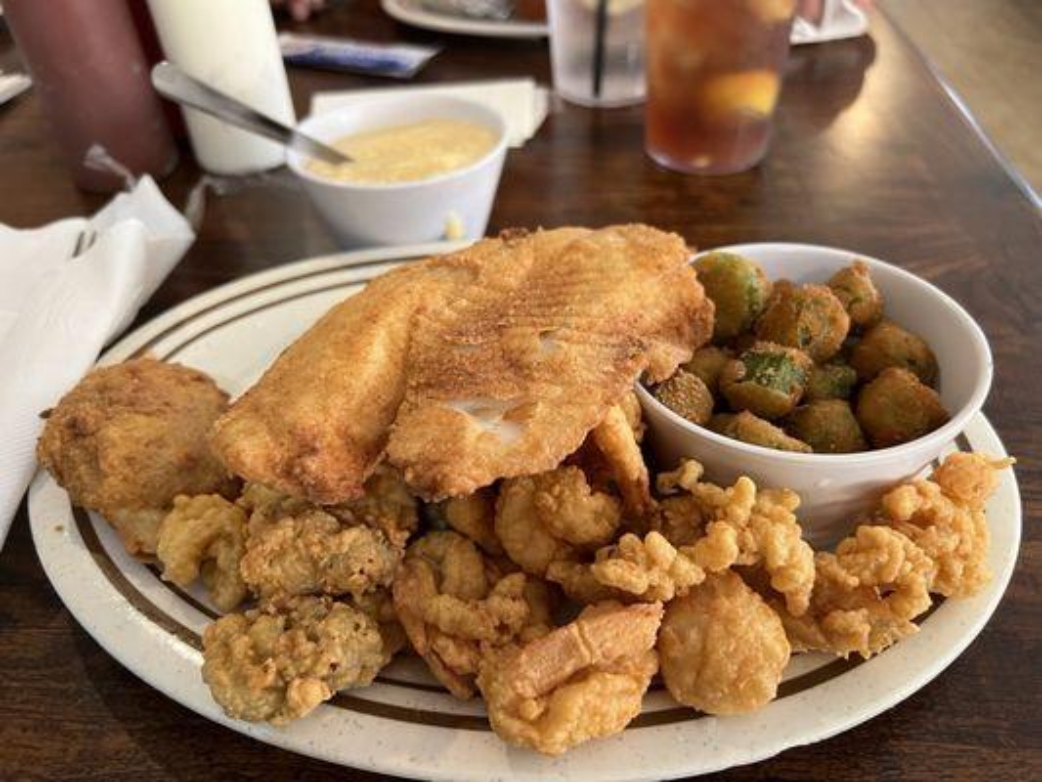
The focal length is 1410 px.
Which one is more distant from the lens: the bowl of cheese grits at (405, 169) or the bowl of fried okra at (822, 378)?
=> the bowl of cheese grits
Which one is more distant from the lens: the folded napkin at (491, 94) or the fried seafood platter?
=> the folded napkin
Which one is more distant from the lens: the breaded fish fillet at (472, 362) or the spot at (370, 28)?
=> the spot at (370, 28)
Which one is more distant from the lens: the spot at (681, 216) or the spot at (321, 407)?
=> the spot at (681, 216)
